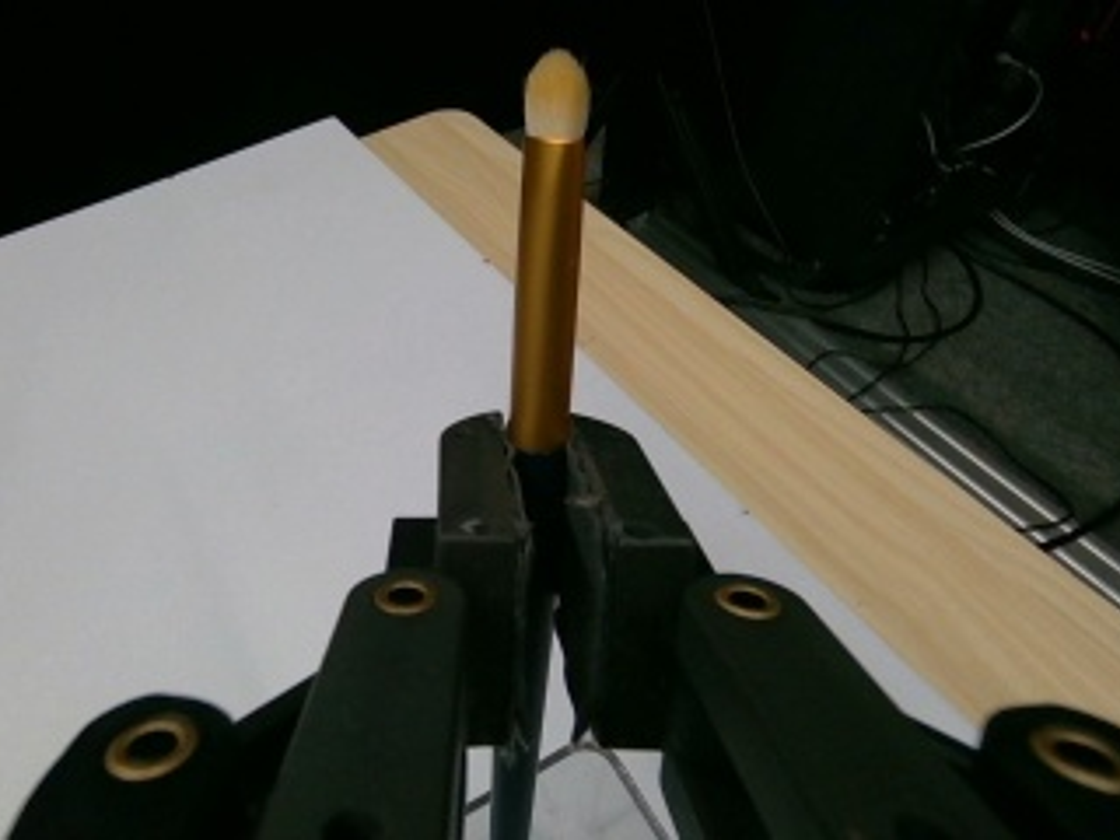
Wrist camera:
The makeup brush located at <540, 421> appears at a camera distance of 9.3 centimetres.
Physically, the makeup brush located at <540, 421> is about 4.6 centimetres in length.
